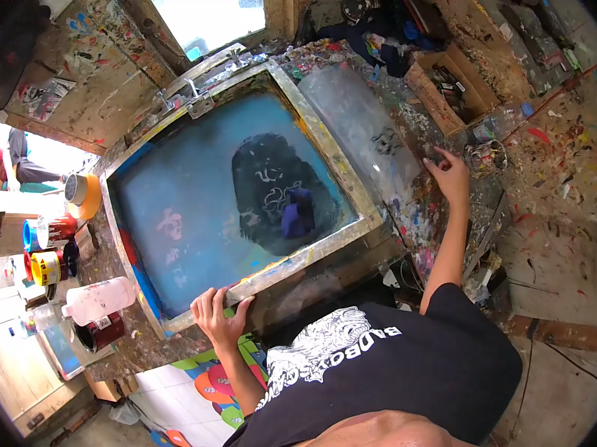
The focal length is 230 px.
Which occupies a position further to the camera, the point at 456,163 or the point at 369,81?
the point at 369,81

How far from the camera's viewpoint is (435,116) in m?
0.458

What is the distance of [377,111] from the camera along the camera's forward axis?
489 mm

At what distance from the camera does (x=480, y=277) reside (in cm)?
55.9

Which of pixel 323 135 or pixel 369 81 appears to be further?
pixel 369 81

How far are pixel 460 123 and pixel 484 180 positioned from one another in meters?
0.199

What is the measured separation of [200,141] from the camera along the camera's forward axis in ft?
1.538

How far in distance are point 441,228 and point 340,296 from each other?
0.297 meters

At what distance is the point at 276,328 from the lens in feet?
1.724

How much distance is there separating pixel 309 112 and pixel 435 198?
359mm

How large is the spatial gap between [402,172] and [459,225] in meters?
0.189

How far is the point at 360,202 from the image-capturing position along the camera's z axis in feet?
1.360

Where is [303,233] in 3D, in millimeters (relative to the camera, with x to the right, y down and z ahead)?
(9, 19, 442)

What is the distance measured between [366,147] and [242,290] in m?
0.408

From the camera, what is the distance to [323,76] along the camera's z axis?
1.601 ft

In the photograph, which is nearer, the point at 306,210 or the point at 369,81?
the point at 306,210

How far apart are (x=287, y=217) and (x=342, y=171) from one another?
13.6cm

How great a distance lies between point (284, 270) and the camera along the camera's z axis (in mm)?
415

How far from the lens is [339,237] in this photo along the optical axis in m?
0.415

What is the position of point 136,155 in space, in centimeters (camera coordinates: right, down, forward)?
(-40.3, -16.6, 44.5)

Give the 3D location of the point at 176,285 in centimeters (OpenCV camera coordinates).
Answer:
(-27.1, 13.8, 44.5)
